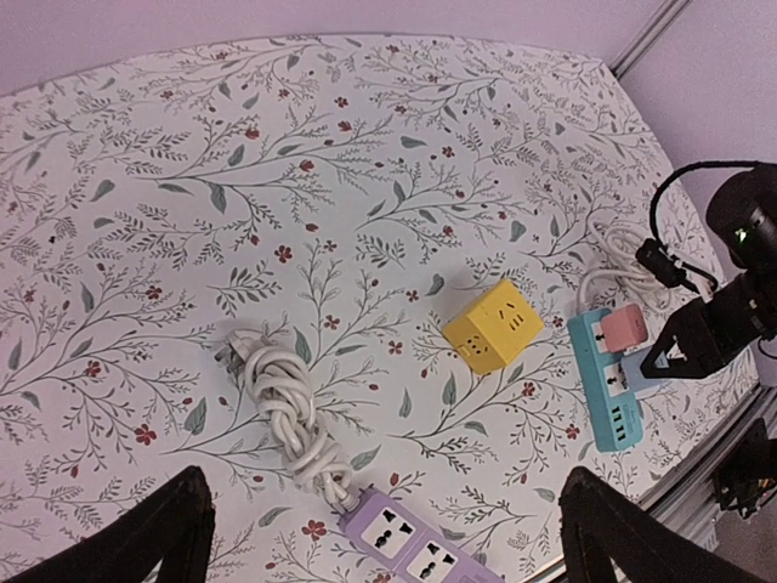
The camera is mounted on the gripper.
1. Measured lengthwise in real life, which is shorter, the yellow cube plug seen at (498, 324) or the pink plug seen at (624, 328)? Format: JSON
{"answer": "pink plug"}
2. Does the teal power strip seen at (613, 409) need to move down or up in the image so that it reaches the purple power strip seen at (390, 533)? Format: JSON
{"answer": "down"}
3. Compared to the purple power strip seen at (390, 533), which way vertically is the yellow cube plug seen at (498, 324) in the image, down or up? Format: JSON
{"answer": "up"}
4. To reach the pink plug seen at (624, 328) in this image, which way should the purple power strip seen at (390, 533) go vertically? Format: JSON
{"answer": "up"}
